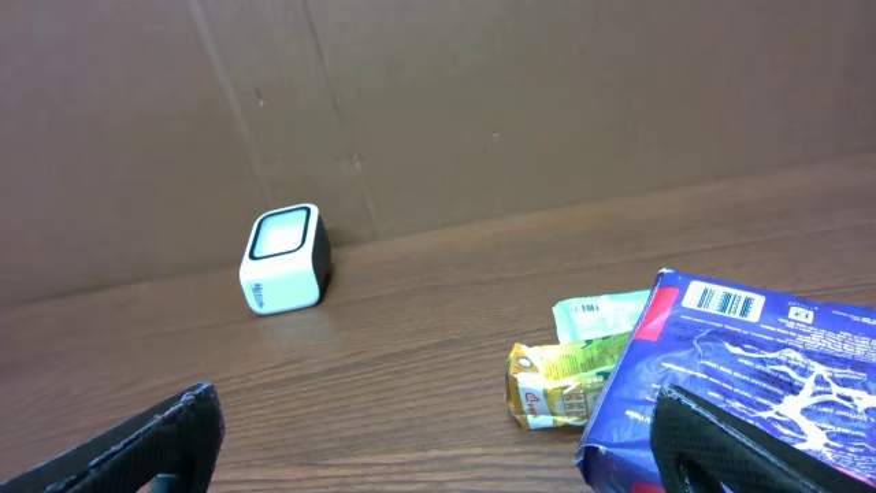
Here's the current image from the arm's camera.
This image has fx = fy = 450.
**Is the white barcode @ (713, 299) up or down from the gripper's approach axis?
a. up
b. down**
b. down

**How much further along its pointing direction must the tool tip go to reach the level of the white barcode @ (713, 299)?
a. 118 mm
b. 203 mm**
a. 118 mm

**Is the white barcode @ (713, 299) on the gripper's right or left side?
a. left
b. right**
b. right

